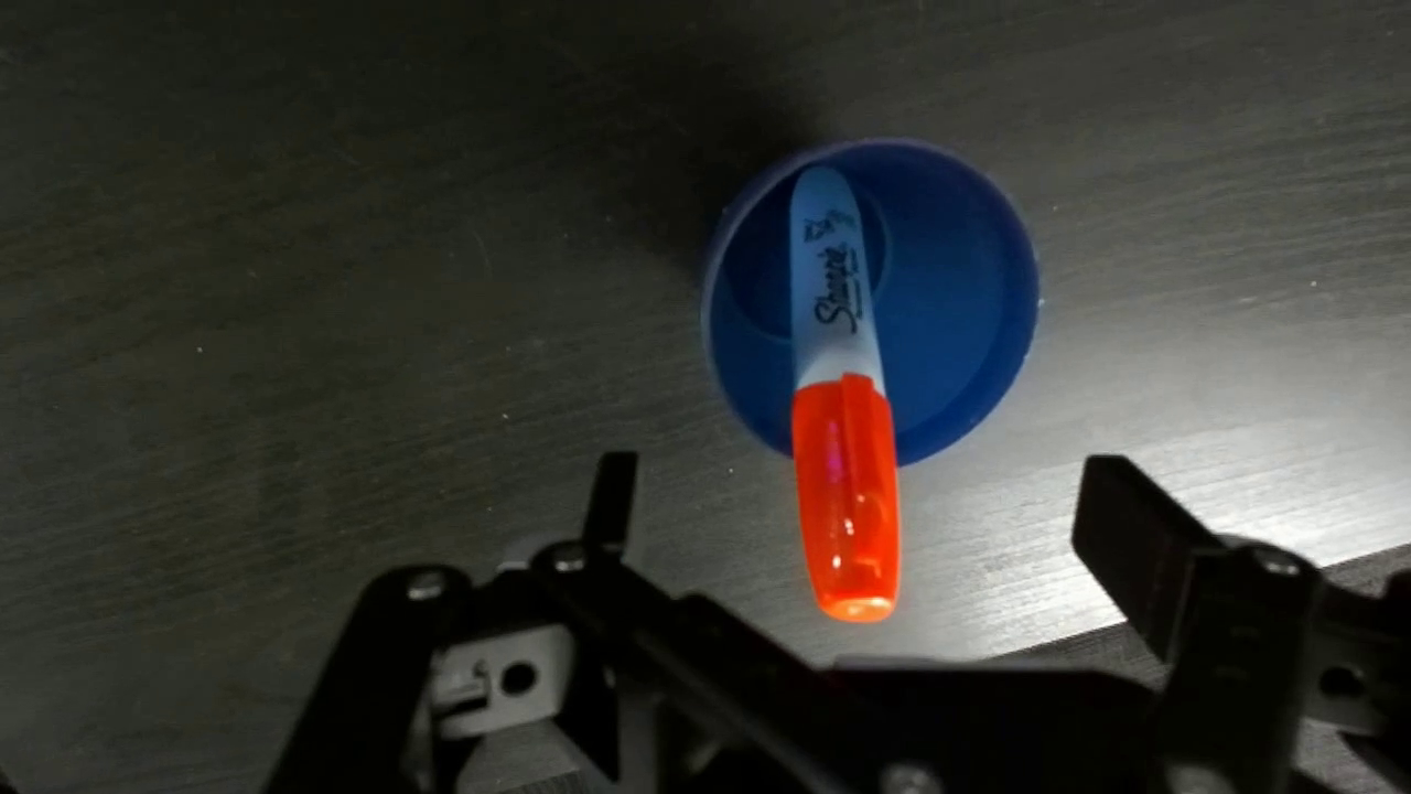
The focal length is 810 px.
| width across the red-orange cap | 2.0 cm |
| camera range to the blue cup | 21.0 cm |
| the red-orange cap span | 5.0 cm |
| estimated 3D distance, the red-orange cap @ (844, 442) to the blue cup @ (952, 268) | 7.1 cm |
